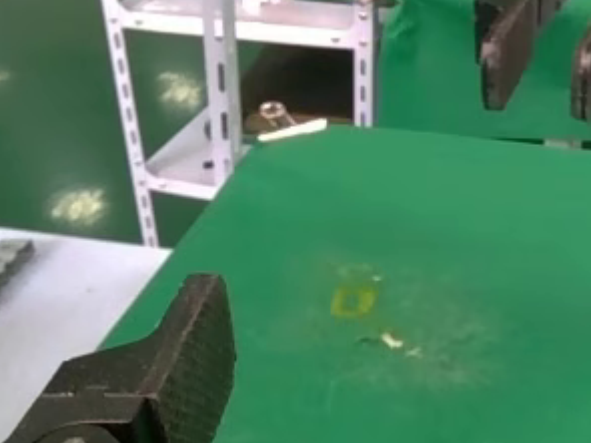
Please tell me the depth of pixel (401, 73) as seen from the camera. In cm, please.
158.0 centimetres
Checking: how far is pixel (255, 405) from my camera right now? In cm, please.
61.4 centimetres
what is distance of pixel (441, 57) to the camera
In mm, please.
1535 millimetres
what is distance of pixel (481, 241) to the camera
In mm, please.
769 millimetres
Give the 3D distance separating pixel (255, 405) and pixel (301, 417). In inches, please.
1.4 inches
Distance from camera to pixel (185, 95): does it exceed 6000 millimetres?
No
